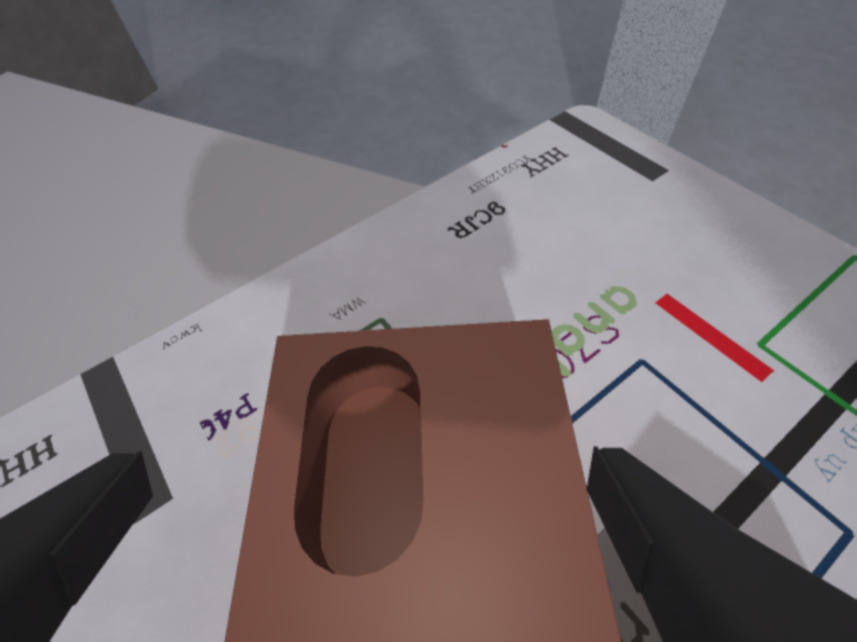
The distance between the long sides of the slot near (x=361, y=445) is 1.6 inches.
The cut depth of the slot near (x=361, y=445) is 1.3 inches.
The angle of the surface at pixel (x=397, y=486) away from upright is 90°.
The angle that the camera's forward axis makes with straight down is 35°.
